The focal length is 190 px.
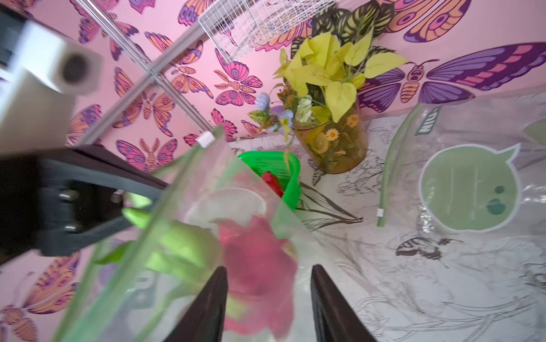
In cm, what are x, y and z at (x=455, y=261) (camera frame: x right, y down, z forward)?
(28.4, 13.2, 29.1)

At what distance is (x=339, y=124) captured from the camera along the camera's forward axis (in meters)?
0.394

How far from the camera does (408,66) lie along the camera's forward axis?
1.428 ft

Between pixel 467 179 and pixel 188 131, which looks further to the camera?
pixel 188 131

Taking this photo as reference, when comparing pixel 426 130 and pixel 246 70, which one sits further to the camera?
pixel 246 70

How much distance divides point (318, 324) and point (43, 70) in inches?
8.11

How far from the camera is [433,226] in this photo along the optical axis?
1.073ft

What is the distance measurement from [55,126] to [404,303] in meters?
0.461

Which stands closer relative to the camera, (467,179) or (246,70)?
(467,179)

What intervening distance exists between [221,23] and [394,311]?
687 millimetres

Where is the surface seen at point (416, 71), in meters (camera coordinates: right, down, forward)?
(0.339, -0.205, 0.436)

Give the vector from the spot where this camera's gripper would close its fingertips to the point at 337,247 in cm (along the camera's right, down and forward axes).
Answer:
(14.1, 10.1, 29.6)

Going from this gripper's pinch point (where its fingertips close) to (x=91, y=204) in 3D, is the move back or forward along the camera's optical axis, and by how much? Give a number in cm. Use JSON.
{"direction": "forward", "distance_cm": 5.1}

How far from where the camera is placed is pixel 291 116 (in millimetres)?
403

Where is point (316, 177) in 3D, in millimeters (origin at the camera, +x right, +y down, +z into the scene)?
(132, 25, 520)

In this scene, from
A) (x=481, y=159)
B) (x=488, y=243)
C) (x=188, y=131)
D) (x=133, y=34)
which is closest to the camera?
(x=481, y=159)

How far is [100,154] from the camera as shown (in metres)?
0.148

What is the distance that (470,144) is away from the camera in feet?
0.847

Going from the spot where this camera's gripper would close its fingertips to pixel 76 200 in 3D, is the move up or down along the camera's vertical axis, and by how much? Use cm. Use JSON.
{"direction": "up", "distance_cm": 3.0}

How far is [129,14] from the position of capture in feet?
2.013

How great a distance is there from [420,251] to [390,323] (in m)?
0.116

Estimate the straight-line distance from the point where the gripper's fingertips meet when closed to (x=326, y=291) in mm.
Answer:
30

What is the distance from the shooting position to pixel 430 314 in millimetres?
274

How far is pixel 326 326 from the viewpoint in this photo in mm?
77

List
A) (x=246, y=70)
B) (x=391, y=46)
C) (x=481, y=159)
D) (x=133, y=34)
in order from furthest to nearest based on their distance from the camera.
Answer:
1. (x=133, y=34)
2. (x=246, y=70)
3. (x=391, y=46)
4. (x=481, y=159)

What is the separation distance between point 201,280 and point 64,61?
0.551ft

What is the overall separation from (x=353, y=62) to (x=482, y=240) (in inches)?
12.36
